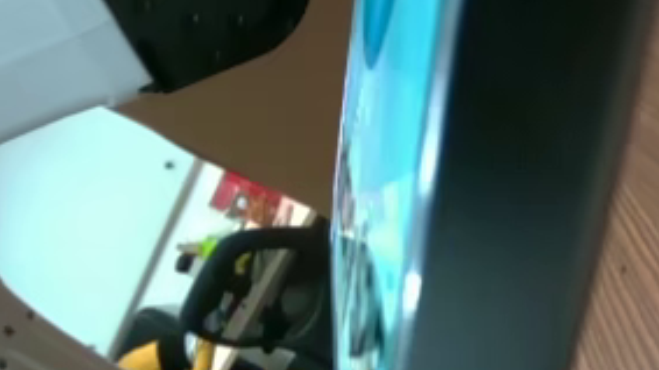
depth reading for pixel 91,261 - 2.5 m
pixel 71,306 depth value - 2.5 m
sensor-to-pixel 159,287 distance - 2.5 m
pixel 138,257 camera depth - 2.5 m
pixel 31,208 camera range - 2.4 m
pixel 64,306 observed depth - 2.5 m
dist pixel 91,261 to pixel 64,306 - 0.2 m
pixel 31,208 distance from pixel 71,306 - 0.3 m
